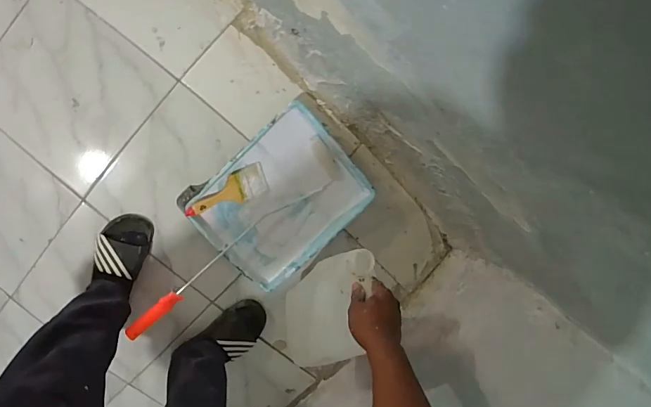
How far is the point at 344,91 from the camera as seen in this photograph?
36.78 inches

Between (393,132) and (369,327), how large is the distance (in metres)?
0.475

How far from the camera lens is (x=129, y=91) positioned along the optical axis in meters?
0.844

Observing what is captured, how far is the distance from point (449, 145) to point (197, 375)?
2.218 ft

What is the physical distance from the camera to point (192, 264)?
96.4 centimetres

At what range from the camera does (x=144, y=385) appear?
3.409 feet

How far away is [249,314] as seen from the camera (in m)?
1.042

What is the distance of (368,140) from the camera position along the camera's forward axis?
101.0cm

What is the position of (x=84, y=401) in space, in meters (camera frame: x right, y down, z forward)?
(-0.376, 0.335, 0.581)

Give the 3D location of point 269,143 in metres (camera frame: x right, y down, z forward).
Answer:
(-0.118, -0.128, 0.920)

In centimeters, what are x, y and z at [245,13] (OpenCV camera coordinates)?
(-15.3, -41.2, 87.0)

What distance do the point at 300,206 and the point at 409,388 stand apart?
538 mm

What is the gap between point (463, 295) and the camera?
106.4 cm

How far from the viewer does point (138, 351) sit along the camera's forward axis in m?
0.996

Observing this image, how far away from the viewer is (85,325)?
2.363ft

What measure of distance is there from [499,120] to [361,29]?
0.241m
